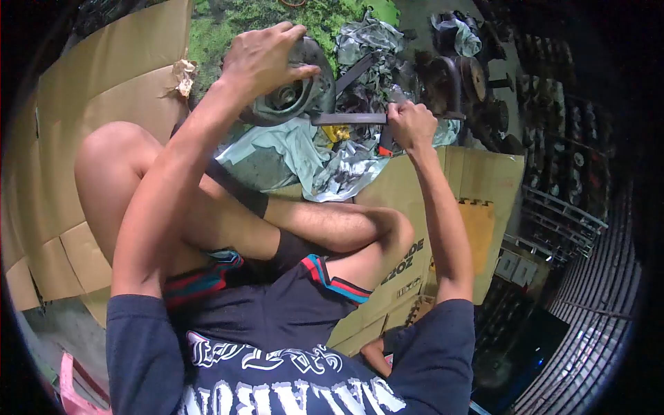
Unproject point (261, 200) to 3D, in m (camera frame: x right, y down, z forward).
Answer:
(-0.126, -0.026, 0.413)

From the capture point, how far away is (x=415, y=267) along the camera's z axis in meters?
0.903

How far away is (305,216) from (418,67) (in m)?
0.579

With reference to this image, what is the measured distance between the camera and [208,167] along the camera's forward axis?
1.079 feet

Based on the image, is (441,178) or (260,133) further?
(260,133)

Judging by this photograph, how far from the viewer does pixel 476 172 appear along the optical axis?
0.705 metres

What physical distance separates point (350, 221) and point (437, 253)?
196mm

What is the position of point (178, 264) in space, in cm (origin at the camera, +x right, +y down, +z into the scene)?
(-20.0, 7.0, 23.5)

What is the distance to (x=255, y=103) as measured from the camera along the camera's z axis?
0.918 ft

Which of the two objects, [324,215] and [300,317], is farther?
[324,215]

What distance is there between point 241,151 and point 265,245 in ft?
0.654

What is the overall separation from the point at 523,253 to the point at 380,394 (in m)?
2.472

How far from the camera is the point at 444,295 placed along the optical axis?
0.932ft

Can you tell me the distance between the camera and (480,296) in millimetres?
883

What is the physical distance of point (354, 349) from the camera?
2.929 feet

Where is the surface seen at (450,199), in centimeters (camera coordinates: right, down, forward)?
(21.8, -2.4, 32.3)

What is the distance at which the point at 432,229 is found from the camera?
13.80 inches

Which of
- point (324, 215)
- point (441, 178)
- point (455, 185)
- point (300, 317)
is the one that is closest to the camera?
point (441, 178)

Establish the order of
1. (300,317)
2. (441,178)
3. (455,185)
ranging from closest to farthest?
(441,178) < (300,317) < (455,185)

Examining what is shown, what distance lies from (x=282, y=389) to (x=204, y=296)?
0.666 feet

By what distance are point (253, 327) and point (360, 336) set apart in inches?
28.46

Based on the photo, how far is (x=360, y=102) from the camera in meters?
0.443
